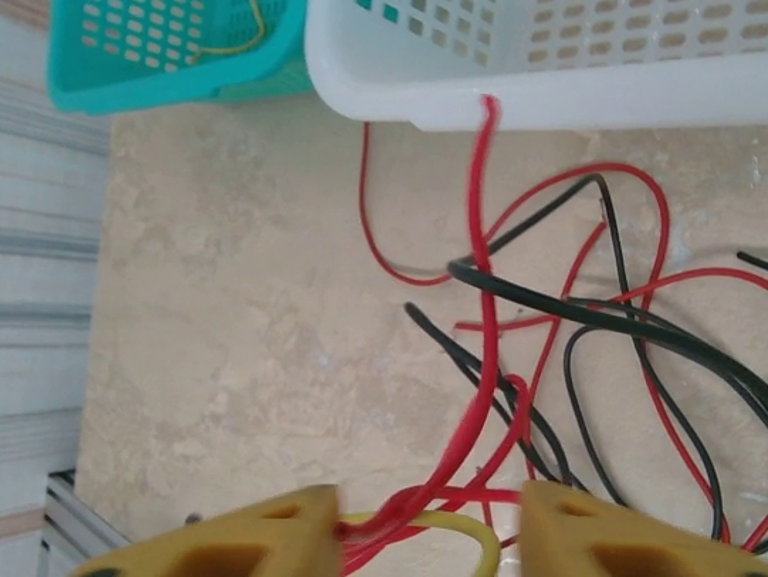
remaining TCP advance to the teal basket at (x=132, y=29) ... 377 mm
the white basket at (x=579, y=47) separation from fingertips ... 240 mm
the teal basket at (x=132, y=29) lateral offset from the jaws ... left 218 mm
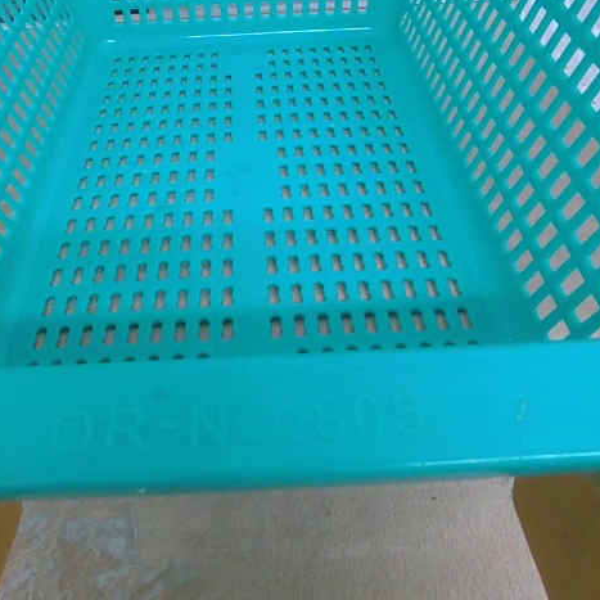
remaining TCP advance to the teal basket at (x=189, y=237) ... 140 mm
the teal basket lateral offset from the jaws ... left 32 mm
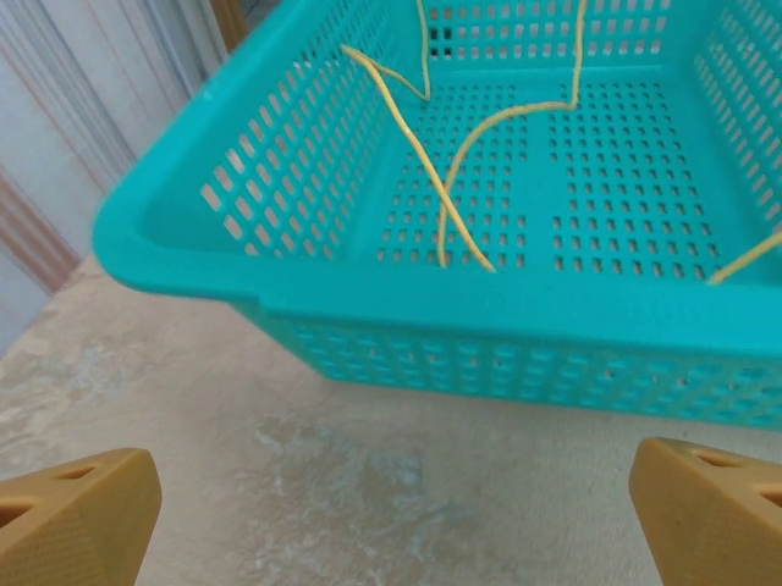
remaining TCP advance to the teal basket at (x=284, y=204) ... 132 mm
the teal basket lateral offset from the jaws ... left 46 mm
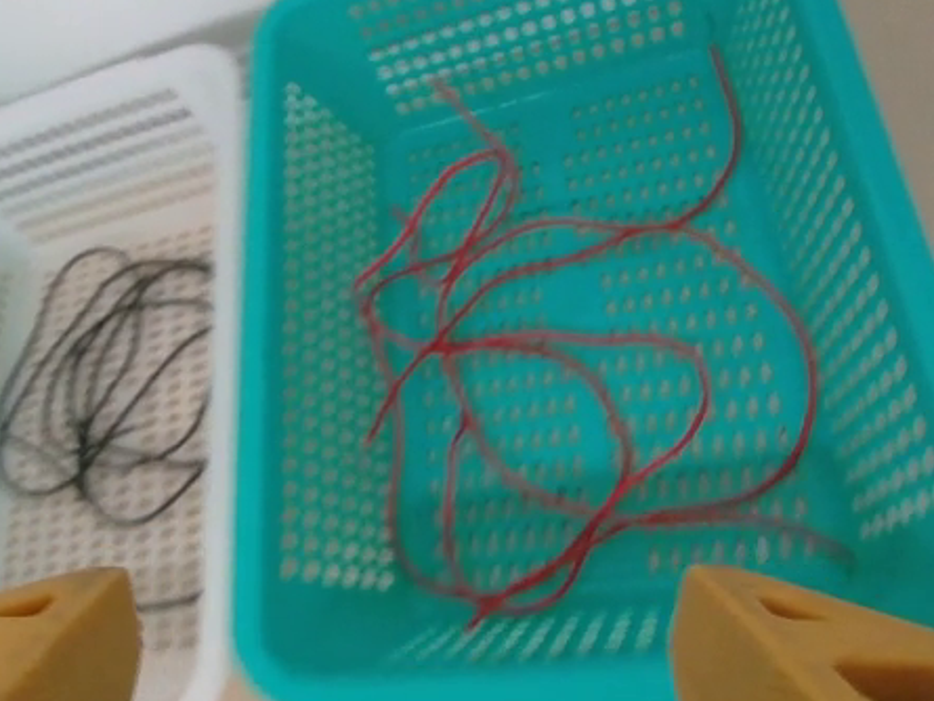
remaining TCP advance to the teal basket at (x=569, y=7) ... 394 mm
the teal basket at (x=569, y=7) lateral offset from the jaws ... right 84 mm
